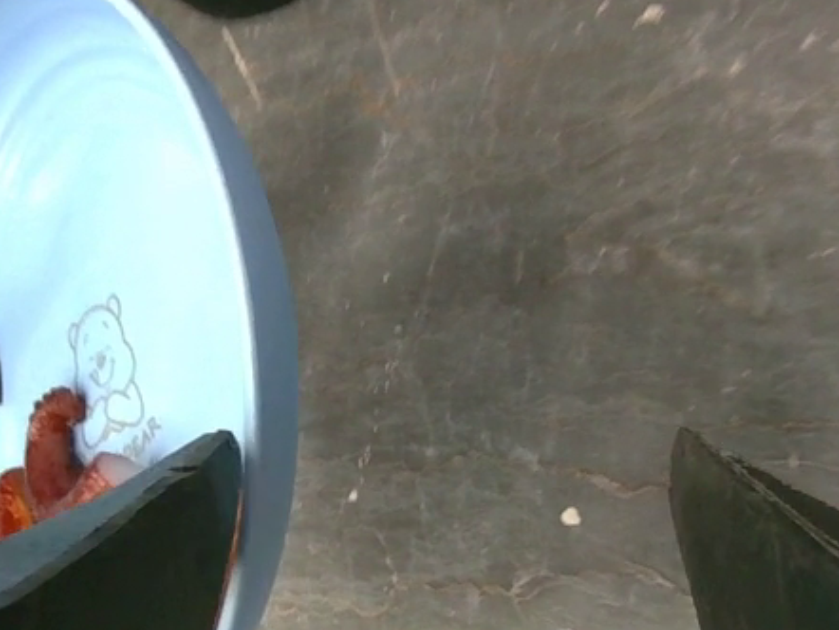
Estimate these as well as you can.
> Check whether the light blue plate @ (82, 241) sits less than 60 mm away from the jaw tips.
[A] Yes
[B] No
[B]
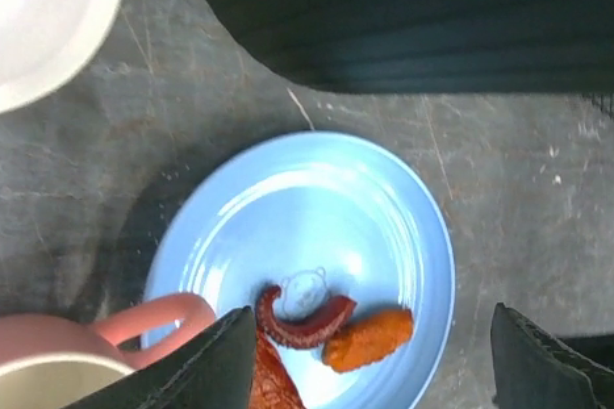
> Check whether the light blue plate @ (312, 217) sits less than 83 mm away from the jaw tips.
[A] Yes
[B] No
[B]
